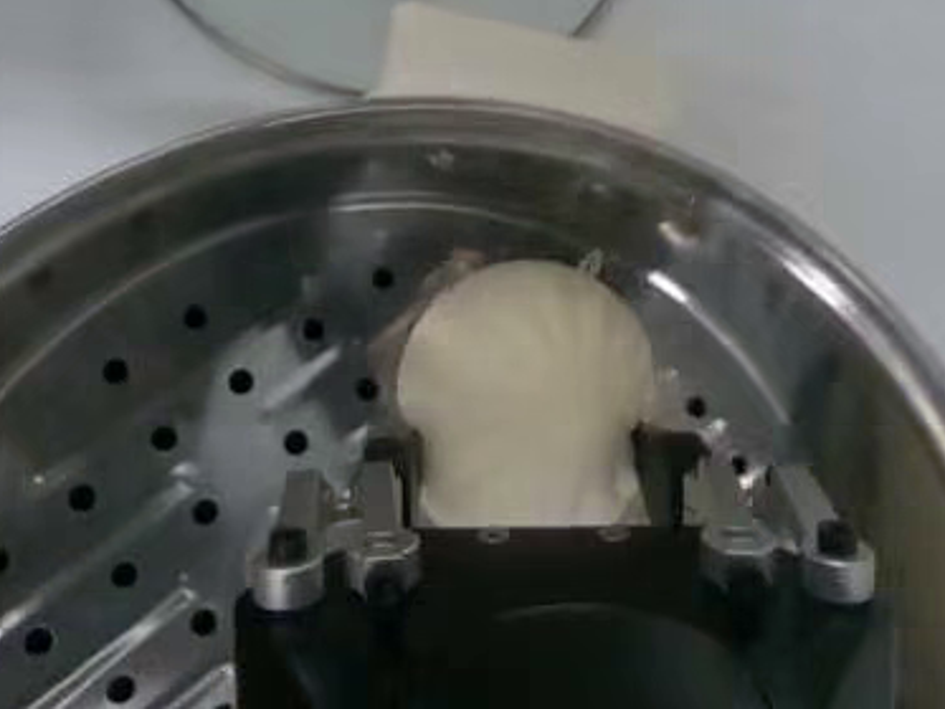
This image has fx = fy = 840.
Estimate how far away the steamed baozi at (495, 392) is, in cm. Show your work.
Real size ≈ 7.6 cm
Opposite edges: (396, 392), (659, 392)
Size in pixels = 659 - 396 = 263 px
Depth = focal length · real size / size in pixels = 840 · 7.6 / 263 = 24.3 cm
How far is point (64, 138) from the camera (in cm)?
37.9
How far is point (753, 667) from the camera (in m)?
0.132
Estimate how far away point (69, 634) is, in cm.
21.5
